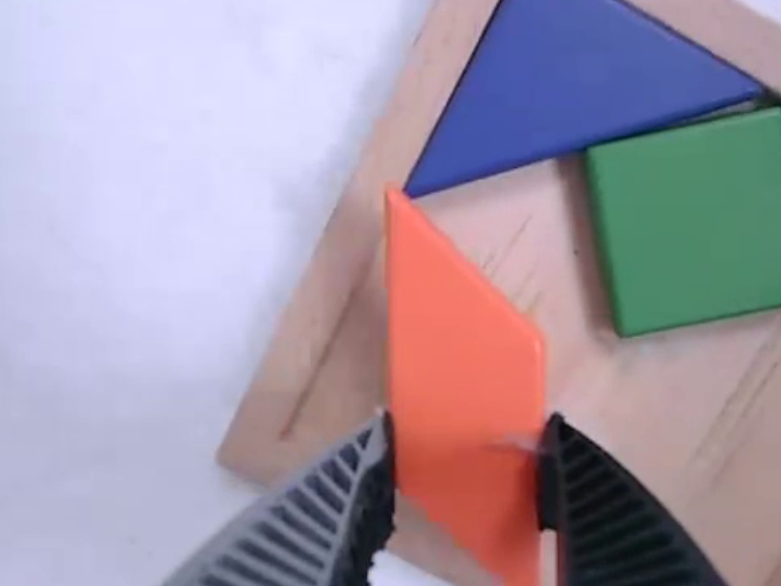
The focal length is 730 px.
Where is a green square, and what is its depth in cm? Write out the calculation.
Location: (696, 216)
Endpoints: (681, 127), (718, 318)
Apparent size = √((718 - 681)² + (318 - 127)²) = 195 px
Physical size ≈ 3.6 cm
Depth = focal length · physical size / apparent size = 730 · 3.6 / 195 = 13.5 cm
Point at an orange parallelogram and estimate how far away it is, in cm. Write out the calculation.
Location: (464, 355)
Endpoints: (388, 403), (542, 401)
Apparent size = √((542 - 388)² + (403 - 401)²) = 154 px
Physical size ≈ 2.5 cm
Depth = focal length · physical size / apparent size = 730 · 2.5 / 154 = 11.9 cm
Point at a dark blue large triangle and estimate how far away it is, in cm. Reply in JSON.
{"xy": [573, 70], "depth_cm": 13.4}
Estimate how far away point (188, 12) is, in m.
0.143
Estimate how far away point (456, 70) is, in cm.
13.6
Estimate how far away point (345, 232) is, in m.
0.142
